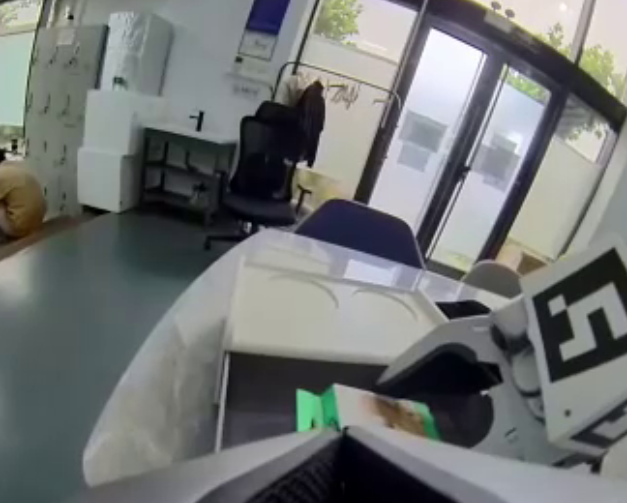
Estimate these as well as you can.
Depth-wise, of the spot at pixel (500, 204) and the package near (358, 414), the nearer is the package near (358, 414).
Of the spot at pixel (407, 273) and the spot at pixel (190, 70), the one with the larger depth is the spot at pixel (190, 70).
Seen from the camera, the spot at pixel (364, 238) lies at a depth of 0.82 m.
